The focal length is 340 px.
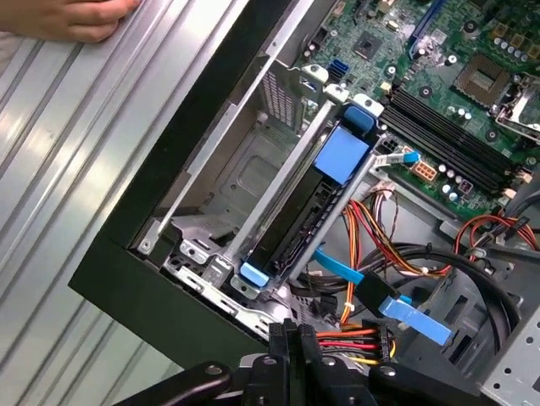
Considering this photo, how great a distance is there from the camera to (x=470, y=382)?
0.23 meters

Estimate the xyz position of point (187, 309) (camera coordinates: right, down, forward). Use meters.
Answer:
(-0.043, 0.056, 0.175)

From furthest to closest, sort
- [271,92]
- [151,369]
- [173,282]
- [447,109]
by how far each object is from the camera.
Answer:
1. [151,369]
2. [447,109]
3. [271,92]
4. [173,282]

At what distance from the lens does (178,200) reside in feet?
0.60

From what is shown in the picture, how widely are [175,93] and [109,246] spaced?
22.7 centimetres

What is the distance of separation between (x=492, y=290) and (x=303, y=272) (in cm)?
13.8

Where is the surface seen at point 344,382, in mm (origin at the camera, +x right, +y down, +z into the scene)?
(22, 52, 95)

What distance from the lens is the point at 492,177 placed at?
31.1 centimetres

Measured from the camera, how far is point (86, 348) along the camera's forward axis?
1.178 feet

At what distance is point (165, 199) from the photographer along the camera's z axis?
18.0 cm

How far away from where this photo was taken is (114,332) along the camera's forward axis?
358 mm

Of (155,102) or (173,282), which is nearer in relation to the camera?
(173,282)

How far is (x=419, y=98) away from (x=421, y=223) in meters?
0.12

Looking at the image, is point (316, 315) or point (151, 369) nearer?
point (316, 315)

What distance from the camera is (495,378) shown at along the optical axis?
17.6cm

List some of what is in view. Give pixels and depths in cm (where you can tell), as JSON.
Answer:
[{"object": "disk", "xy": [296, 222], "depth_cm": 19.2}, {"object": "coloured power cables", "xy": [364, 342]}]

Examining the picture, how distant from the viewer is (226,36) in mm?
175

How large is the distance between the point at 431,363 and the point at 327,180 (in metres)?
0.20
